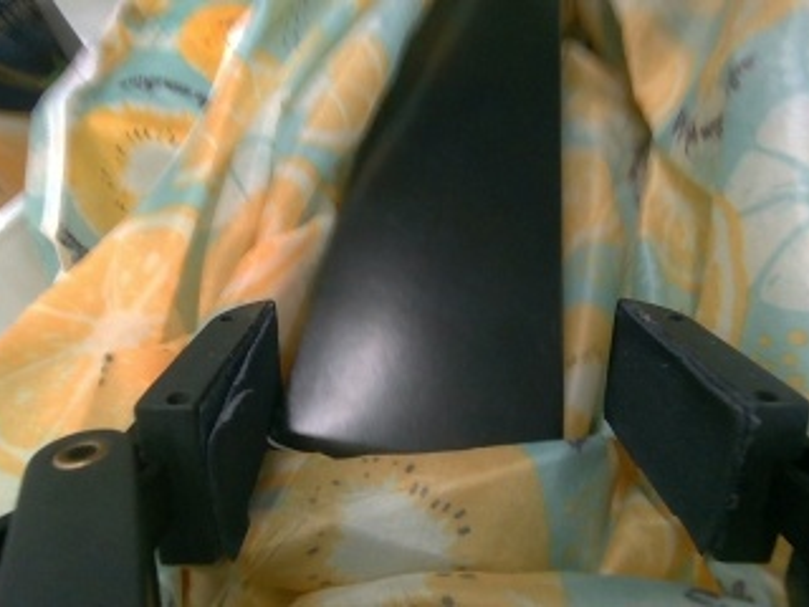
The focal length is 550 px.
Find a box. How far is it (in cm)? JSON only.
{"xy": [451, 254], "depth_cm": 10.3}
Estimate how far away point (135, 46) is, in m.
0.176
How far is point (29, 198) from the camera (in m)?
0.147
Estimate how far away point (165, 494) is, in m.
0.068
